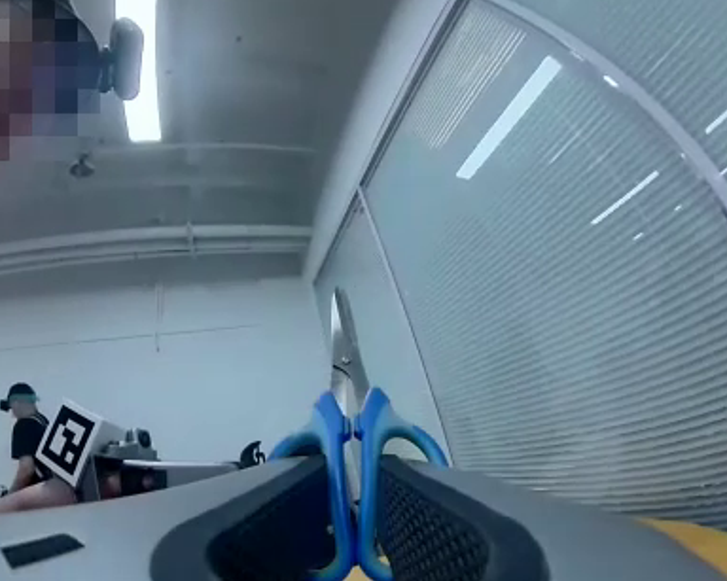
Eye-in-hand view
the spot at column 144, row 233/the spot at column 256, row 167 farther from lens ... the spot at column 256, row 167
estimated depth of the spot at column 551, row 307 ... 0.68 m
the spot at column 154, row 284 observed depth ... 2.17 m
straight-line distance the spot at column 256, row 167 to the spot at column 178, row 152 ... 0.68 m
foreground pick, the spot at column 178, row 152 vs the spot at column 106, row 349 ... the spot at column 106, row 349
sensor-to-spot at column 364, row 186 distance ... 1.57 m
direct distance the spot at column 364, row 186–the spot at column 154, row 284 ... 2.00 m
